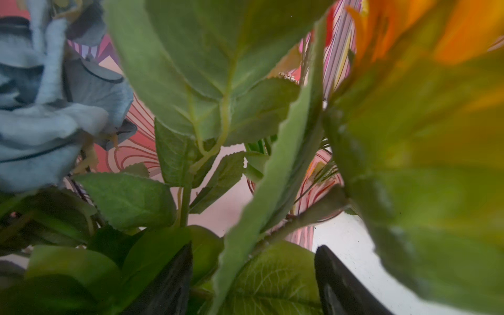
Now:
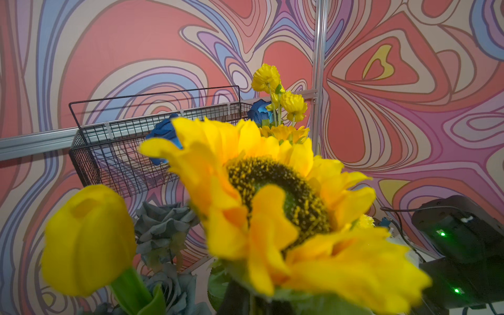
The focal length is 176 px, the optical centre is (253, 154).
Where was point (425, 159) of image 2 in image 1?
out of view
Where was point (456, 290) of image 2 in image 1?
out of view
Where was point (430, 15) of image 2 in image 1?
out of view
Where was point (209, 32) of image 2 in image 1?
out of view
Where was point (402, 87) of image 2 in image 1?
out of view
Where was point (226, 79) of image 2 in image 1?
out of view
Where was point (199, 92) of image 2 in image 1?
out of view
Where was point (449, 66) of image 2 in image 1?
out of view
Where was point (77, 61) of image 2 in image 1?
out of view
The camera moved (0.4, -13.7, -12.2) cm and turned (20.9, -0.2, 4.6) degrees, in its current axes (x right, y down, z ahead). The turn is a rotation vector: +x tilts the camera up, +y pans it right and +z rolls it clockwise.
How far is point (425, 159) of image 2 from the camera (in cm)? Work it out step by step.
In image 1: out of view, so can't triangulate
Depth by eye ≈ 55.2 cm
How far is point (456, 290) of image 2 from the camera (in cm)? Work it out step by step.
In image 1: out of view, so can't triangulate
Depth by eye ≈ 25.3 cm
